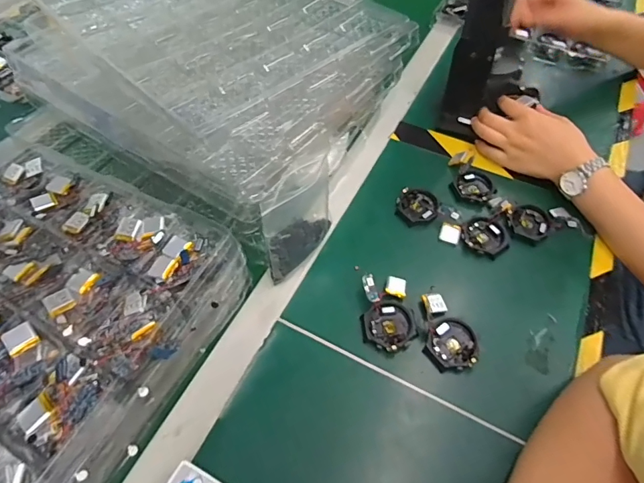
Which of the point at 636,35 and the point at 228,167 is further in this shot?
the point at 636,35

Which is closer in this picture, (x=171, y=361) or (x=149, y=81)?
(x=171, y=361)

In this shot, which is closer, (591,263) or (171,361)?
(171,361)

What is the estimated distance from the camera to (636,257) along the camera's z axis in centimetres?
45.2

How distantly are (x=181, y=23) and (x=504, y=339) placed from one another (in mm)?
539

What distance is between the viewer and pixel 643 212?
1.482 ft

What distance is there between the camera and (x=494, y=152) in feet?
1.799

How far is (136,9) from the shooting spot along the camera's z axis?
58.2cm

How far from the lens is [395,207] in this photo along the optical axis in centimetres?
53.3

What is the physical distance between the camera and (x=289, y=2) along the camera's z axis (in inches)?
22.37

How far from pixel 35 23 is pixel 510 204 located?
64.3 cm

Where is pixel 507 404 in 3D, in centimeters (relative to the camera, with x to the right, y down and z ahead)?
(17.0, 14.5, 40.9)

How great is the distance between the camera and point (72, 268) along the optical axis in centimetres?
42.2

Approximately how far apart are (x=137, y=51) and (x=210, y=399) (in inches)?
15.43

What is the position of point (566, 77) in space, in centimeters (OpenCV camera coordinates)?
(41.2, -27.7, 68.6)

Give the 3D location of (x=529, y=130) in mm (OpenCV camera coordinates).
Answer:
(257, -138, 514)

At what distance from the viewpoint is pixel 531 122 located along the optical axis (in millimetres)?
513

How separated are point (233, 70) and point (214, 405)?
13.65 inches

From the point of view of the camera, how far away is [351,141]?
23.10 inches

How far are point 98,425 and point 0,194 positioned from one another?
286mm

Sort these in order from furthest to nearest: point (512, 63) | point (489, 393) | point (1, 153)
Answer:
point (1, 153) → point (512, 63) → point (489, 393)

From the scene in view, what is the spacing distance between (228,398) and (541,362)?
298 millimetres

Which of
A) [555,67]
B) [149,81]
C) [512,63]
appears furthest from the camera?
[555,67]
